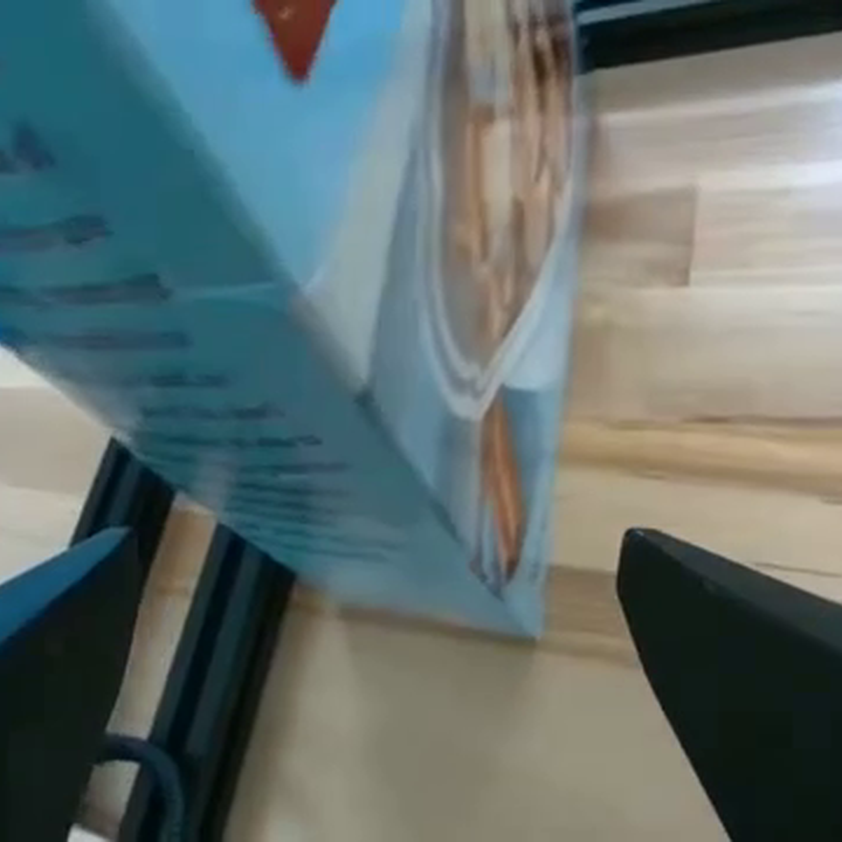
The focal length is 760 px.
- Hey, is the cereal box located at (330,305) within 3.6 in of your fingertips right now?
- Yep.
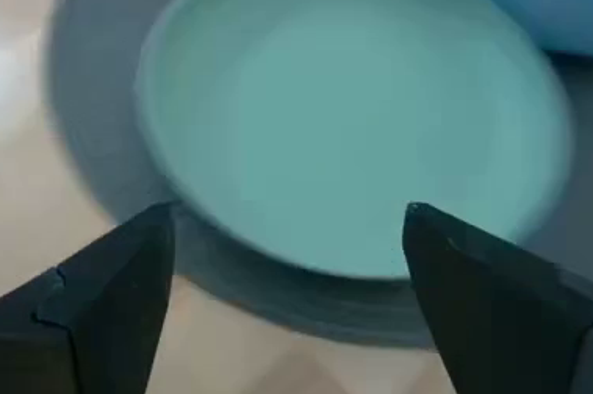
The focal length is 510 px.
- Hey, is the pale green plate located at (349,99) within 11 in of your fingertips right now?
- Yep.
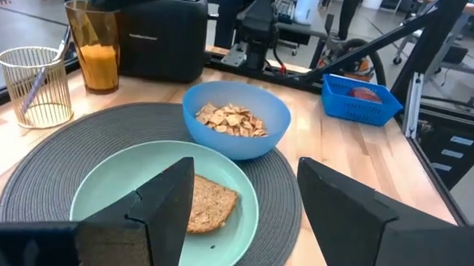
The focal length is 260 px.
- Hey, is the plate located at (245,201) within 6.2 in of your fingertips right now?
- Nope.
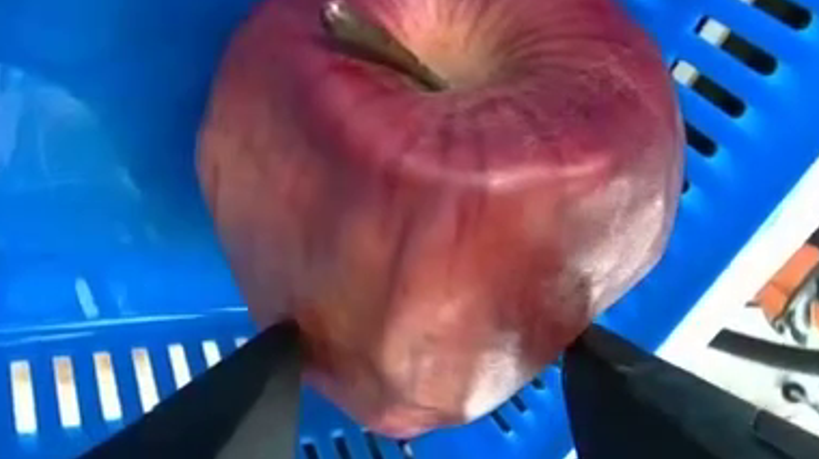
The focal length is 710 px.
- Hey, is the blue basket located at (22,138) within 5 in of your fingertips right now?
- Yep.
